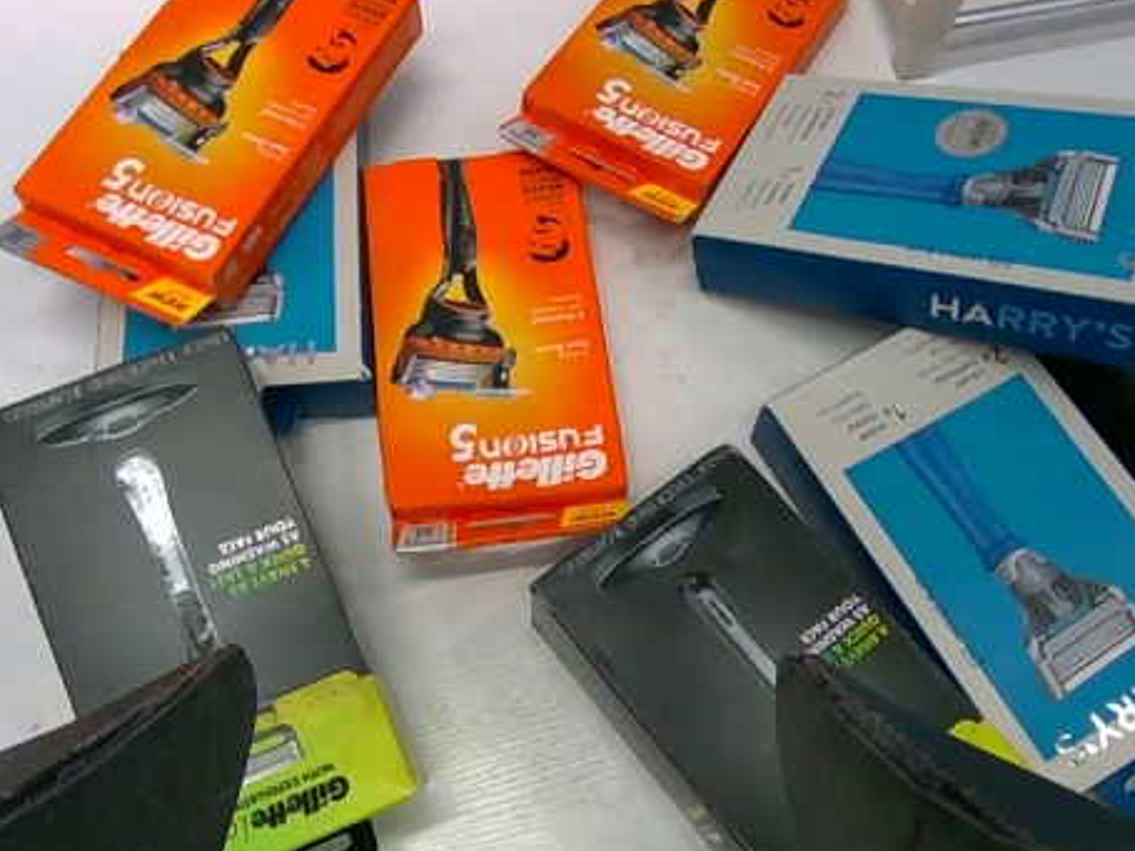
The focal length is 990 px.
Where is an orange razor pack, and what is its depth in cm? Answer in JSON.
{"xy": [492, 368], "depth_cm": 41.9}
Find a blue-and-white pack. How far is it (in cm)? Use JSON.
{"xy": [1031, 220], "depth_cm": 37.9}
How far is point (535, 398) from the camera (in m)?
0.414
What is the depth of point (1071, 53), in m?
0.509
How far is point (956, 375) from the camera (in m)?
0.404
